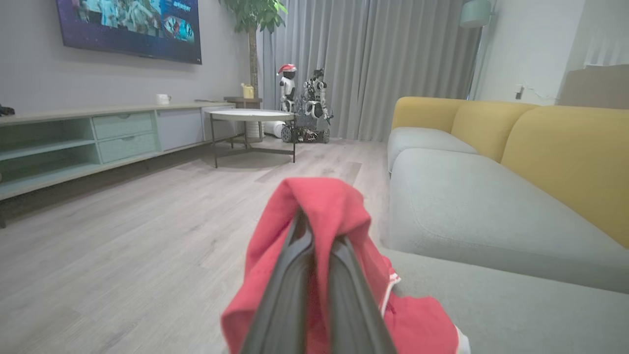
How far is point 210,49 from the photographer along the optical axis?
8.652 feet

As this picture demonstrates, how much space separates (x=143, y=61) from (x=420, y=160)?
7.460ft

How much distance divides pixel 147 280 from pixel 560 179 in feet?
5.283

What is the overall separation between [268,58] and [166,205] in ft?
10.615

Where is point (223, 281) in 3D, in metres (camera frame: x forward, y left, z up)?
(0.858, 0.327, -0.339)

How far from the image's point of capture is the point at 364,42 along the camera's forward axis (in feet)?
10.972

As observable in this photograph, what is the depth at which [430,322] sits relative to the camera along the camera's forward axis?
28.5cm

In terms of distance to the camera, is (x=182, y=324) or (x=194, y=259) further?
(x=194, y=259)

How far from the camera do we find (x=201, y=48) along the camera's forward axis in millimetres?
2524

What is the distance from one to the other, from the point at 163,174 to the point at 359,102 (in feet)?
9.248

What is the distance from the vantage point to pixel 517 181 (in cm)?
96.4

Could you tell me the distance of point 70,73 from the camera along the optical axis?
4.792ft

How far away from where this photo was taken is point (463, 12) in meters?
2.567

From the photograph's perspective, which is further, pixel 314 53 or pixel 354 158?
pixel 314 53

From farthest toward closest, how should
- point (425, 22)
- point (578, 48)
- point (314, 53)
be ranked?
point (314, 53) → point (425, 22) → point (578, 48)

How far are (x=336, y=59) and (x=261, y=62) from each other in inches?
47.52

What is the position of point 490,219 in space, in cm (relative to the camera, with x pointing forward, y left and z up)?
(63.8, -47.4, -8.4)

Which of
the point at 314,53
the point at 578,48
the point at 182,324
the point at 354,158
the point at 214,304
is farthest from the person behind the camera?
the point at 314,53

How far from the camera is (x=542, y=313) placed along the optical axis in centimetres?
32.4

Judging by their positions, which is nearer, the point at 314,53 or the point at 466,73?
the point at 466,73

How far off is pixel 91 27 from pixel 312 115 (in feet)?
7.829

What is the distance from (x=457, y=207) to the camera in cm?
69.3

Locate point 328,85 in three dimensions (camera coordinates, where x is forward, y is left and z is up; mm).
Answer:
(3659, -209, 1570)
